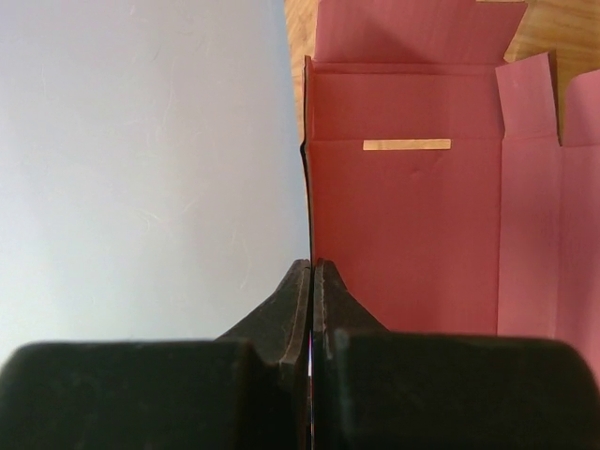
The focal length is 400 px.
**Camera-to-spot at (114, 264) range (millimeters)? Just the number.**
641

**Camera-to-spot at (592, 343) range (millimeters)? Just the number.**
126

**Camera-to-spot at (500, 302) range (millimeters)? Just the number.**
160

